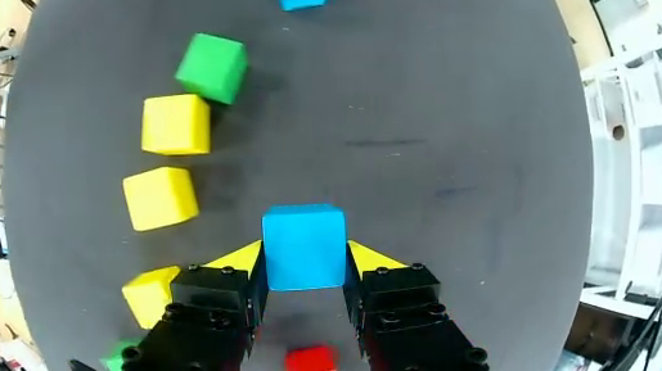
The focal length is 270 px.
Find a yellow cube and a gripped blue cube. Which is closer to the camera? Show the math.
Yellow cube: at (160, 194), depth ≈ 12.5 cm
Gripped blue cube: at (302, 235), depth ≈ 9.4 cm
Depths: 9.4 < 12.5
Closer to the camera: gripped blue cube
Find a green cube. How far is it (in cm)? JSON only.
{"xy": [214, 64], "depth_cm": 13.8}
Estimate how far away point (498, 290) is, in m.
0.168
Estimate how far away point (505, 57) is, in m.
0.195
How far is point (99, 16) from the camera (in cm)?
16.1
